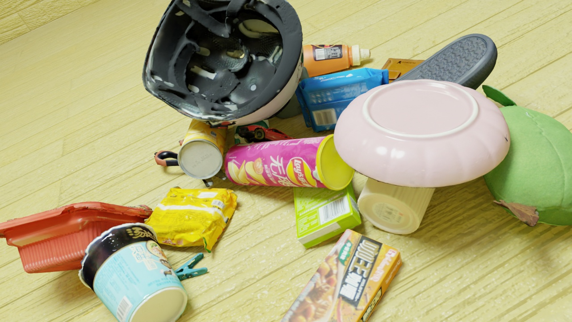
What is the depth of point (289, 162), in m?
0.556
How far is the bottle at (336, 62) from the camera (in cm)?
84.8
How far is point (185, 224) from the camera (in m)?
0.608
